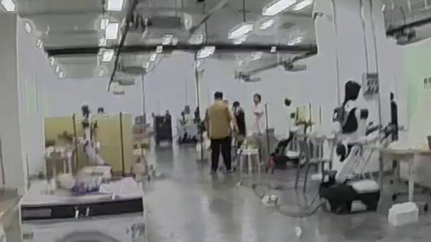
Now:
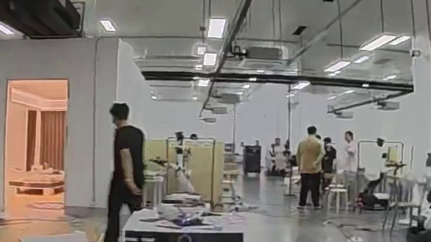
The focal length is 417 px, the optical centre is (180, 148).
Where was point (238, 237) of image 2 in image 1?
[137, 202]
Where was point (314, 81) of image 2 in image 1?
[220, 48]
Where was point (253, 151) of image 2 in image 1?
[164, 121]
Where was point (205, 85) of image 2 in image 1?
[110, 58]
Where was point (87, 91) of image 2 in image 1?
out of view
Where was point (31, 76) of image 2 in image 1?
out of view
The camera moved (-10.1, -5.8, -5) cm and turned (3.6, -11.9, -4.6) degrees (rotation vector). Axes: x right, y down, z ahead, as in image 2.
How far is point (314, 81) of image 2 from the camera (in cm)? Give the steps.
Same point in image 1: (220, 48)
Lens distortion: too large to triangulate
Estimated depth ≈ 823.5 cm
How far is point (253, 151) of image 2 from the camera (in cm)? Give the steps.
Same point in image 1: (164, 121)
Lens distortion: small
Corrected for the turn = (164, 121) rotated by (-3.6, 11.9, 4.6) degrees = (252, 149)
Shift in y = 149 − 151 = -2 px, too small to triangulate
Estimated depth ≈ 851.5 cm
